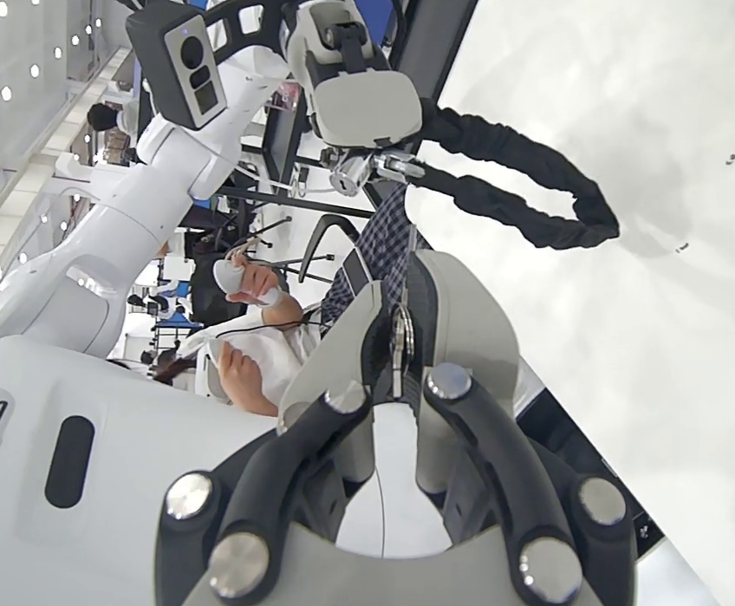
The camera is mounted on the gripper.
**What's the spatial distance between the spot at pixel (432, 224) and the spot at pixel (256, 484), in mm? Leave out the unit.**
666

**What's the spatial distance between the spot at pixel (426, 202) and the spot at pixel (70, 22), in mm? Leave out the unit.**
7242

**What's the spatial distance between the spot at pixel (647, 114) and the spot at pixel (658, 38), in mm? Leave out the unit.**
76

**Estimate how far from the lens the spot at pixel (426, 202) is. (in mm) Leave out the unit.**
714

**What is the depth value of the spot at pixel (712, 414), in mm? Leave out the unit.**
318

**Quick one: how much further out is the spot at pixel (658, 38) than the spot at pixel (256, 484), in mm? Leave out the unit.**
285

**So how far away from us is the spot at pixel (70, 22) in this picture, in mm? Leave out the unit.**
5468

